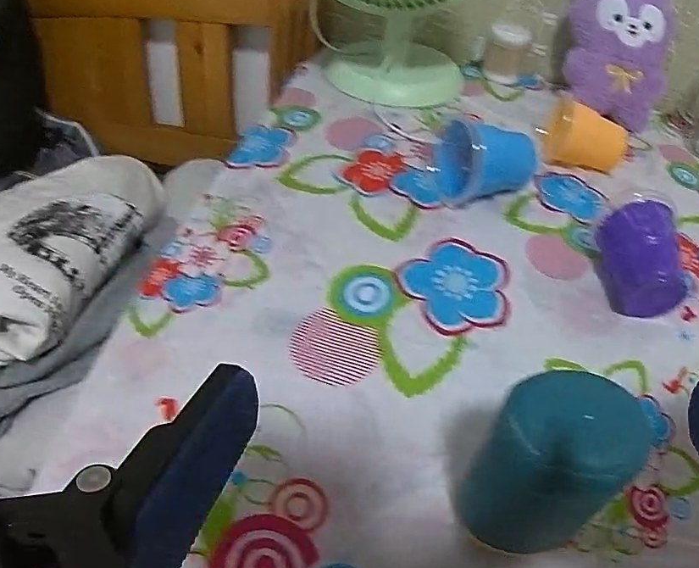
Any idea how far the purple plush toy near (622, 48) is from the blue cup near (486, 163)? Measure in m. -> About 0.299 m.
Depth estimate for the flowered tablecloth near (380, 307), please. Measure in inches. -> About 14.2 in.
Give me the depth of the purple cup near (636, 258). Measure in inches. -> About 13.3 in.
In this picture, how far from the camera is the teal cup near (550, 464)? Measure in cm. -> About 17.1 cm.
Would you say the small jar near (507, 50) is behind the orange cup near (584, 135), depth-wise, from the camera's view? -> Yes.
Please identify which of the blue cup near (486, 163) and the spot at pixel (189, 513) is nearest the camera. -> The spot at pixel (189, 513).
